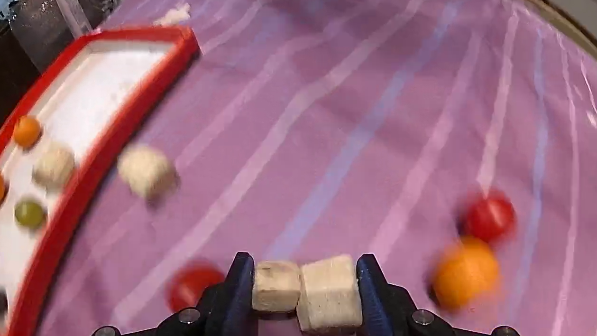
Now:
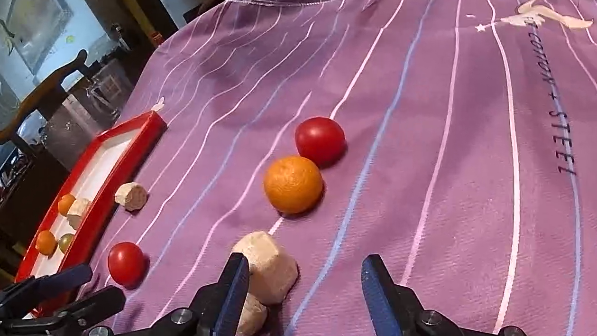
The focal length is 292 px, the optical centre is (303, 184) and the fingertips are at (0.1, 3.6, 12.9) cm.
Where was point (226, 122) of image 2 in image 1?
[322, 100]
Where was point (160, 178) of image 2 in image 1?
[203, 152]
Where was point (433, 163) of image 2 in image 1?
[560, 278]
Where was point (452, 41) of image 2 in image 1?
[567, 118]
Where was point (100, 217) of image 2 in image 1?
[90, 187]
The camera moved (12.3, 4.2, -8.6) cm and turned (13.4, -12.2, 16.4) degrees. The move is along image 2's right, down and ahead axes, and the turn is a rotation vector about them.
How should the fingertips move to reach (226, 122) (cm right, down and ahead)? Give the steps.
In image 1: (322, 100)
Lens distortion: small
Corrected for the turn = (322, 100) rotated by (-13.4, 12.2, -16.4) degrees = (369, 158)
Disparity in x = 369 - 226 = 143 px
Pixels from centre = 369 - 303 = 66 px
Depth = (focal length · move right - pixels from centre · move ahead) / disparity = (292 · 12.3 - 66 · (-8.6)) / 143 = (3591.6 - (-567.6)) / 143 = 4159.2 / 143 = 29.1 cm
Right of the camera ≈ -8.0 cm
Down from the camera ≈ -6.4 cm
From the fingertips = (right, down, depth) - fingertips = (-8.0, -6.4, 29.1) - (0.1, 3.6, 12.9) = (-8.1, -10.0, 16.2) cm
If I closed now, would that point be between the fingertips? no
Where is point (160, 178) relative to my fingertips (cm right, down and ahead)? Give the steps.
In image 1: (203, 152)
Lens distortion: too large to triangulate
Depth by eye ≈ 27.5 cm
Right of the camera ≈ -14.7 cm
Down from the camera ≈ -0.6 cm
From the fingertips = (right, down, depth) - fingertips = (-14.7, -0.6, 27.5) - (0.1, 3.6, 12.9) = (-14.8, -4.2, 14.6) cm
If I closed now, would that point be between the fingertips? no
